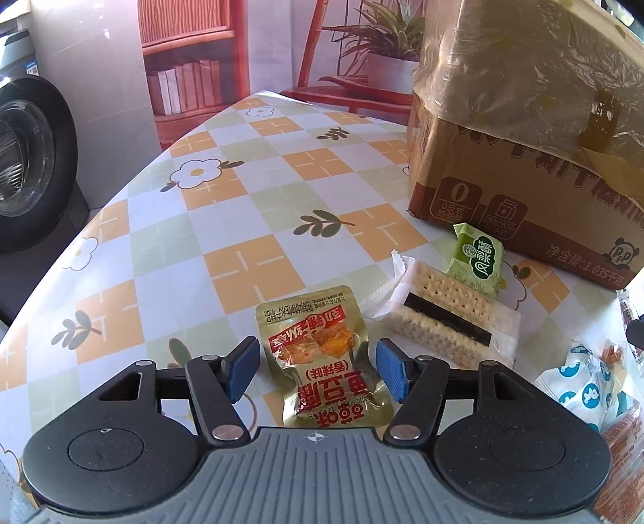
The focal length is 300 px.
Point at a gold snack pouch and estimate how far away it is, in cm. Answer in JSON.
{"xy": [314, 335], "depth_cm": 14.8}
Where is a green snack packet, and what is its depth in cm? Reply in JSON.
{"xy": [477, 259], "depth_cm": 20.2}
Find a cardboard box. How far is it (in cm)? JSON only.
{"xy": [551, 210], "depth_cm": 18.8}
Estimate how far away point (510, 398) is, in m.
0.072
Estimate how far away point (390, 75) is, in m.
0.541
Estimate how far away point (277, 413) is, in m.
0.142
